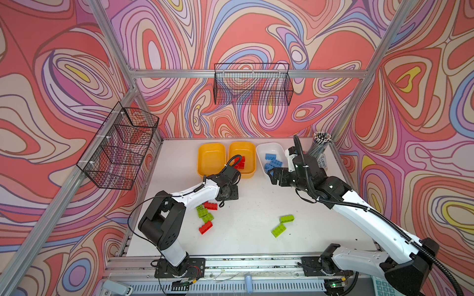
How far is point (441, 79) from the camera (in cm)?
60.1
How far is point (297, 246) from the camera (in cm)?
81.3
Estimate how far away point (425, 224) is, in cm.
64.7
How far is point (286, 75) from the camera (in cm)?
91.6
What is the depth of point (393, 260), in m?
0.454
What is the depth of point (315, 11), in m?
0.773
